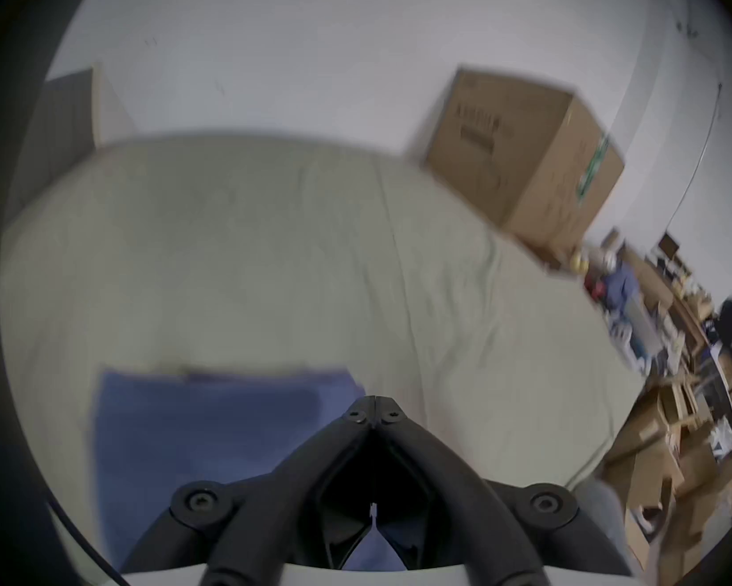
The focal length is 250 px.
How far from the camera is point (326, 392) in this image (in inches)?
8.32

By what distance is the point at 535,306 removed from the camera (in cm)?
45.5

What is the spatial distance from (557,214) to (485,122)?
0.414 metres

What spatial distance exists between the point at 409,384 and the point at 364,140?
1016 millimetres

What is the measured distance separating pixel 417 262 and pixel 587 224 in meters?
0.920

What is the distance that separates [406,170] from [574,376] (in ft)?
2.724

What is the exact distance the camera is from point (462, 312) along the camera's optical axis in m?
0.362

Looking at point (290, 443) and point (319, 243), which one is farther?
point (319, 243)

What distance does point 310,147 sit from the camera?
2.432 ft

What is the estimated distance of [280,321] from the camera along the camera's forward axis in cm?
26.1

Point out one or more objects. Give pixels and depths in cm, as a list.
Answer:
- shirt (205, 426): 15.7 cm

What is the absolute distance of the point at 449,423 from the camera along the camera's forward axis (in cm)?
23.1

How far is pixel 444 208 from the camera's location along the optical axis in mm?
669

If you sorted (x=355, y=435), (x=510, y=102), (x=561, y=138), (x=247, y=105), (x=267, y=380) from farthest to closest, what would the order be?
(x=247, y=105) → (x=510, y=102) → (x=561, y=138) → (x=267, y=380) → (x=355, y=435)

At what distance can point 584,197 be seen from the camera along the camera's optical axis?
628 millimetres

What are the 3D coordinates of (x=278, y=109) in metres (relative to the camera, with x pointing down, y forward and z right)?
(-0.696, 0.756, -0.342)

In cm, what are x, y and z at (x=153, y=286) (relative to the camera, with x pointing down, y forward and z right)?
(-0.7, 23.2, -25.5)

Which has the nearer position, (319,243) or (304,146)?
(319,243)
